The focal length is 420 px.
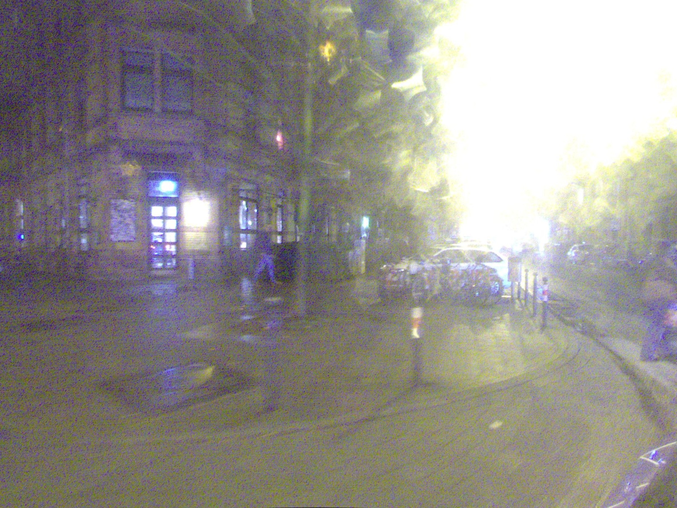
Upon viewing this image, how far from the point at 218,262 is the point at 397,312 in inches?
324

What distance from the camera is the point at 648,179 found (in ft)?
99.2

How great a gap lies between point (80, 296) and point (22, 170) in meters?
16.7

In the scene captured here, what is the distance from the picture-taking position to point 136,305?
894cm

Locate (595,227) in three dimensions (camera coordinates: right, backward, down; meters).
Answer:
(25.01, -42.27, -2.46)

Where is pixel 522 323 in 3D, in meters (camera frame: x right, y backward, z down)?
(3.46, -8.13, 1.27)

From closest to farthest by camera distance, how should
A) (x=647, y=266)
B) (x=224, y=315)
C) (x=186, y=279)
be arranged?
1. (x=647, y=266)
2. (x=224, y=315)
3. (x=186, y=279)

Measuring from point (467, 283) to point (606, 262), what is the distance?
20.2m

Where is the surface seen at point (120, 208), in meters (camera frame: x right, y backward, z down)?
(-7.43, -13.91, -1.50)

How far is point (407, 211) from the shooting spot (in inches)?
1808

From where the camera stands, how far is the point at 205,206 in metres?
14.7

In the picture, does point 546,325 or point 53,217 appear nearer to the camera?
point 546,325

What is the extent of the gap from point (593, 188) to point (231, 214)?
1619 inches

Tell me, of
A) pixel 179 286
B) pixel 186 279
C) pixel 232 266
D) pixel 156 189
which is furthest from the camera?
pixel 232 266

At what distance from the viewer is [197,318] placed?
7.46m

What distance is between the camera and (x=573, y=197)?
51969 millimetres

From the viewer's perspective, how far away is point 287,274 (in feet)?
45.8

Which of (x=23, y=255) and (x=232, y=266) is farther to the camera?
(x=23, y=255)

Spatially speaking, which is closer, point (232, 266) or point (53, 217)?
point (232, 266)

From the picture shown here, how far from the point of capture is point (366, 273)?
17398 millimetres

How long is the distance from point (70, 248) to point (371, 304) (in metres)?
13.2

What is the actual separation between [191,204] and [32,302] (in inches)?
249

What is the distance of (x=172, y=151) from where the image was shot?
1392 cm
